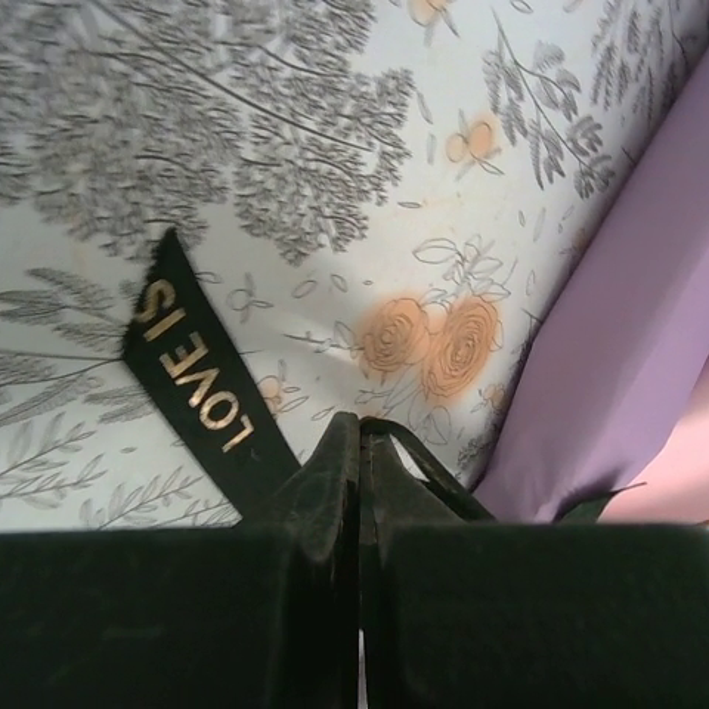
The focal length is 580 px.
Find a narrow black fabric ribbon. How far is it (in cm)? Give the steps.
Location: (180, 355)
Edge pixels: (154, 400), (238, 356)
Span in pixels = √((238 − 154)² + (400 − 356)²) = 95 px
Physical span ≈ 2.4 cm
Distance = focal length × physical span / span in pixels = 580 × 2.4 / 95 = 14.7 cm
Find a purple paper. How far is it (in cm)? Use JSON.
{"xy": [628, 336], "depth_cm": 23.4}
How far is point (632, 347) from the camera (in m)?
0.233
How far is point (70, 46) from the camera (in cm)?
10.0
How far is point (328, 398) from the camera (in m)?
0.183
